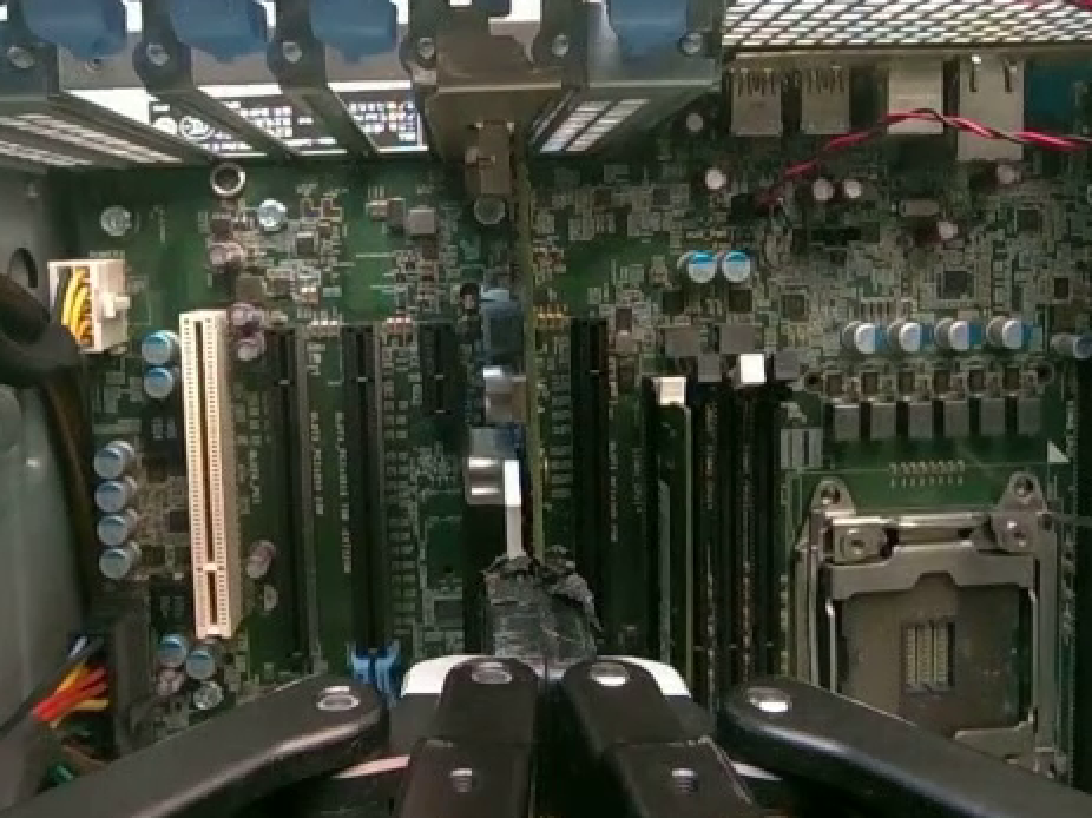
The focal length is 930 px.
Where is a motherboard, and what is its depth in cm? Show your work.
Location: (765, 413)
Edge pixels: (94, 424), (1077, 419)
Size in the image = √((1077 − 94)² + (424 − 419)²) = 983 px
Real size ≈ 27.4 cm
Depth = focal length × real size ÷ size in the image = 930 × 27.4 ÷ 983 = 25.9 cm
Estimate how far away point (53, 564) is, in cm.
24.3
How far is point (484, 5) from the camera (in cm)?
14.1
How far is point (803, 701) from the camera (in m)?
0.102
